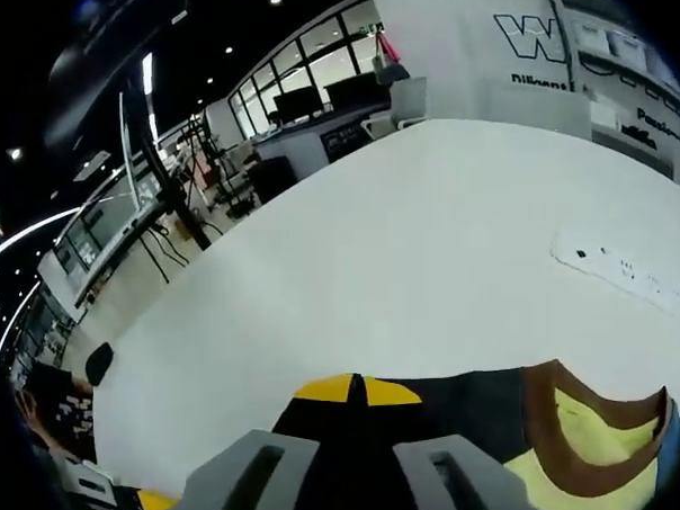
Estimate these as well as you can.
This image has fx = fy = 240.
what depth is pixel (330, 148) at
It's about 184.5 centimetres away.

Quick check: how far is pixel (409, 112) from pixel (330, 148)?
Straight line: 72.0 centimetres.

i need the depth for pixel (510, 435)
Pixel (510, 435) sits about 6.8 centimetres away.

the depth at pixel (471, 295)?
That's 15.1 centimetres.

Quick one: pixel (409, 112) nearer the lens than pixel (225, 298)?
nope

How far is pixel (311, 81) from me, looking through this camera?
It's 333.9 centimetres away.

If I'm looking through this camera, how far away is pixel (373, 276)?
Approximately 20.0 centimetres.

